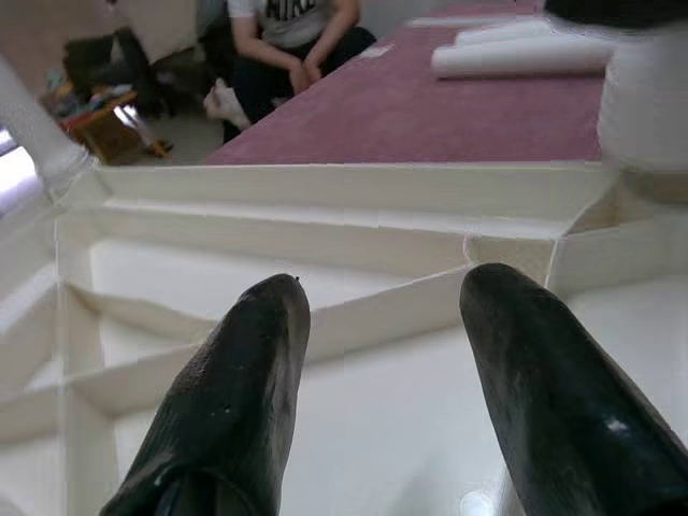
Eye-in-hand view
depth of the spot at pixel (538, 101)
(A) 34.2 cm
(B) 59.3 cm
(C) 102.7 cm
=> A
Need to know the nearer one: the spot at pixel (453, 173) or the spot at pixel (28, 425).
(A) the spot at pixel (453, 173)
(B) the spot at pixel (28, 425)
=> B
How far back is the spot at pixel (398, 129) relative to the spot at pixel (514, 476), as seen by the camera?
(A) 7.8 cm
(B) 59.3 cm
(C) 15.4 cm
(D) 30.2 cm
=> D
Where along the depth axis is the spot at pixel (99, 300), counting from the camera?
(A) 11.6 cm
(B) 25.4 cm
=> B
